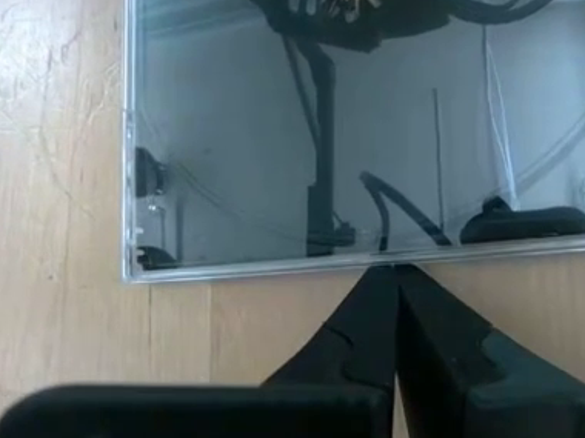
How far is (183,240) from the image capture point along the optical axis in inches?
4.77

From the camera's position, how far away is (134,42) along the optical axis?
136 mm

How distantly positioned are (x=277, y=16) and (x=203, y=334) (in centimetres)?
7.8

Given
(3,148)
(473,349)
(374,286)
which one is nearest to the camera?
(473,349)

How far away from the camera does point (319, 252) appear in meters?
0.108

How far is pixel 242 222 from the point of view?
0.116m

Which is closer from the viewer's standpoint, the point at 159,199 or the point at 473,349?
the point at 473,349

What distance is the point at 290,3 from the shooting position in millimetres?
122

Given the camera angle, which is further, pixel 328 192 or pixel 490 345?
pixel 328 192

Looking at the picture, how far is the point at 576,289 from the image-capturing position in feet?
0.286

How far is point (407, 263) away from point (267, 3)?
0.074 m

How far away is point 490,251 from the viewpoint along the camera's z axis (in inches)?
3.71

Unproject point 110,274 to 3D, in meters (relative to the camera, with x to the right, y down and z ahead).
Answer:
(-0.045, 0.014, 0.129)

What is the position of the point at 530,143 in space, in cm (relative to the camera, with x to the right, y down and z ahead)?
(4.7, -1.5, 9.4)

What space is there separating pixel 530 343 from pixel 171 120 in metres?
0.098

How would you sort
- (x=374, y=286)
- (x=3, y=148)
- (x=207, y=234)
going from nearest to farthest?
(x=374, y=286) → (x=207, y=234) → (x=3, y=148)

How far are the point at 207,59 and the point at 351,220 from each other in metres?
0.058

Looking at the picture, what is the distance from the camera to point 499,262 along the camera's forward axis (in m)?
0.093

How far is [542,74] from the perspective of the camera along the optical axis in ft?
0.314

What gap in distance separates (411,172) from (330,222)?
20 mm

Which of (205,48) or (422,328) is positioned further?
(205,48)

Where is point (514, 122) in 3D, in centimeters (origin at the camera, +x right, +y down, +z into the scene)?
(4.5, -2.0, 9.6)

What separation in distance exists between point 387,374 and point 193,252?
0.068m
